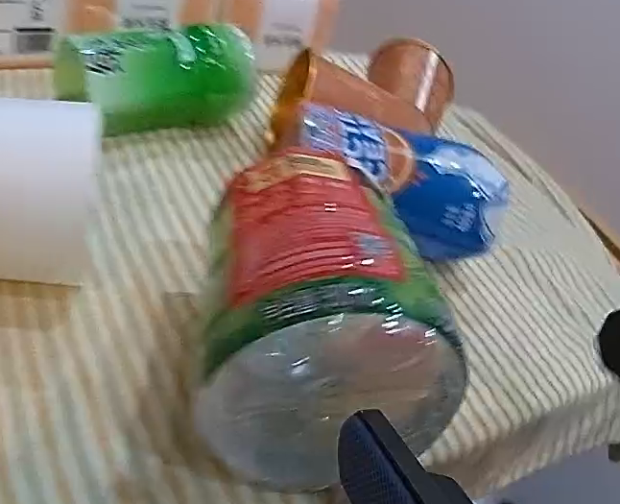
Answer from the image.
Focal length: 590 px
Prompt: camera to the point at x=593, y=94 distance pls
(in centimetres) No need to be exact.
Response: 94 centimetres from the camera.

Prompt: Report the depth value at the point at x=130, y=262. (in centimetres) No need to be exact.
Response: Roughly 26 centimetres.

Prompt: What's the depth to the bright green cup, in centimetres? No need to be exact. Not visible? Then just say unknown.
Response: Approximately 32 centimetres.

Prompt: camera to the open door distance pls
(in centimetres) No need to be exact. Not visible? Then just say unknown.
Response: unknown

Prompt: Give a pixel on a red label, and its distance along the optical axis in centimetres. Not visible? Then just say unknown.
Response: x=312, y=238, 18 centimetres

